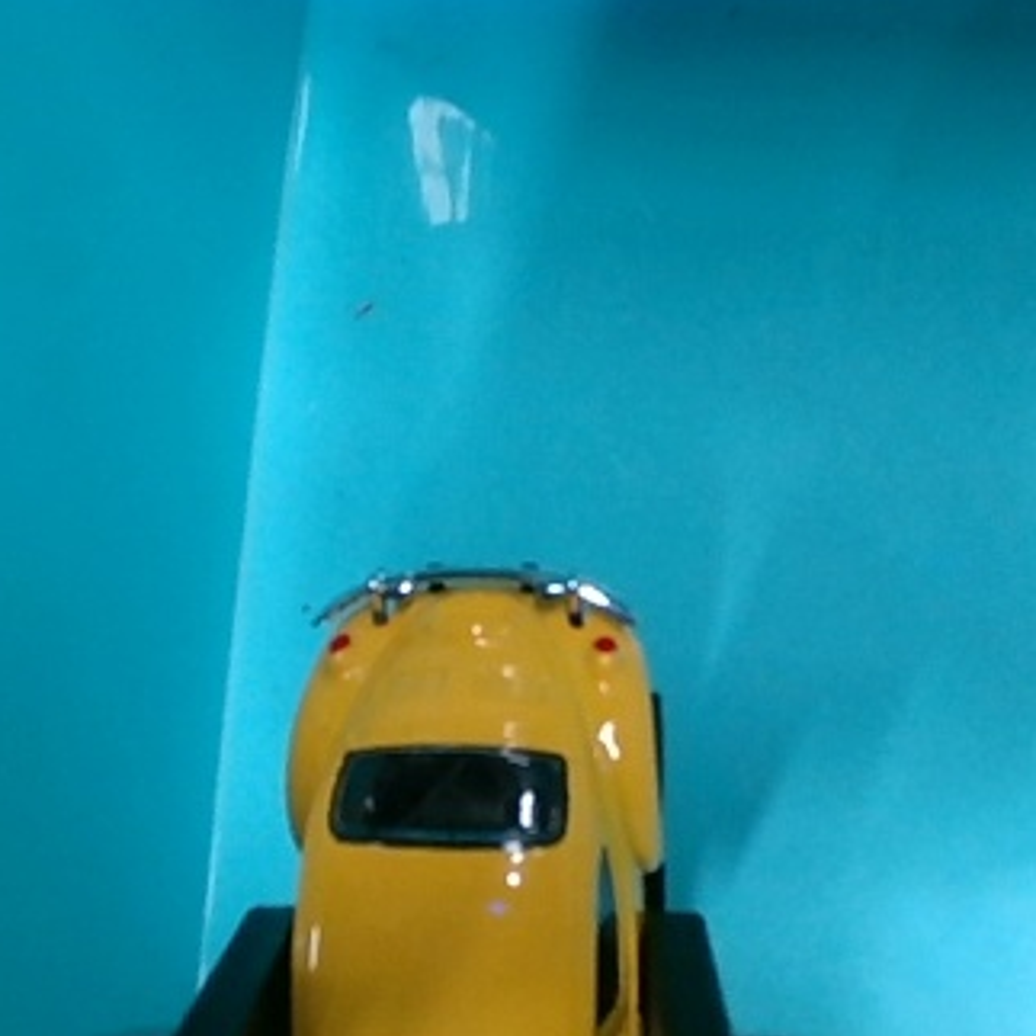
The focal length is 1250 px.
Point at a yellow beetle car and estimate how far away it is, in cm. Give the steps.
Pixel: (473, 790)
Opposite edges: (293, 931), (639, 931)
Apparent size = 639 - 293 = 346 px
Real size ≈ 3.8 cm
Distance from the camera = focal length · real size / apparent size = 1250 · 3.8 / 346 = 13.7 cm
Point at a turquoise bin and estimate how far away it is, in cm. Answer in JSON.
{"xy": [944, 222], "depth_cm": 17.1}
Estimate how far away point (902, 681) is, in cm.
17.4
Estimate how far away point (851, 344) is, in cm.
17.6
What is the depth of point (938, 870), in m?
0.173
